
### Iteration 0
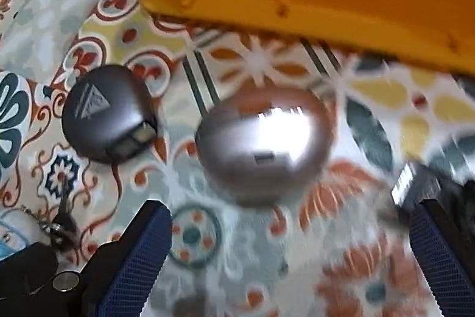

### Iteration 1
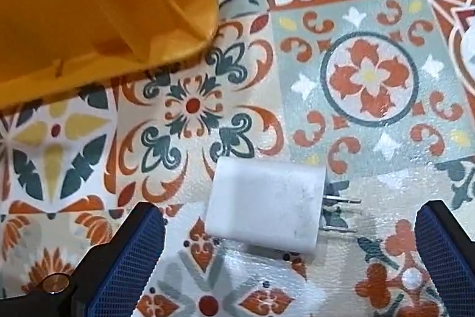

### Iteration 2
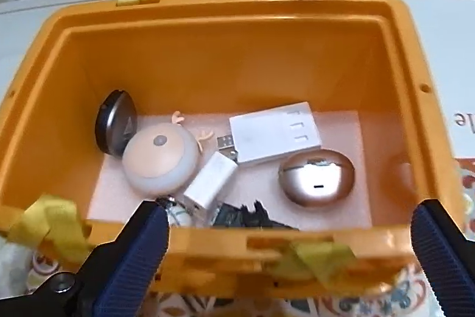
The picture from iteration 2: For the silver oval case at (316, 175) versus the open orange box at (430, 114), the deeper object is the silver oval case.
